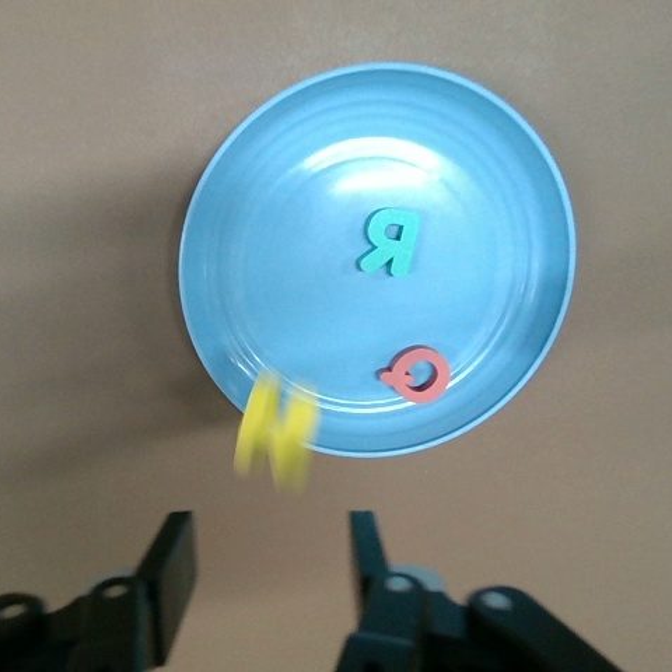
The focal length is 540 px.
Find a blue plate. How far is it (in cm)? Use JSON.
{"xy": [361, 140], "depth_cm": 26.4}
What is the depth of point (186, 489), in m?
0.328
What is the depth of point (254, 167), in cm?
25.9
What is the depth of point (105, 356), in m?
0.298
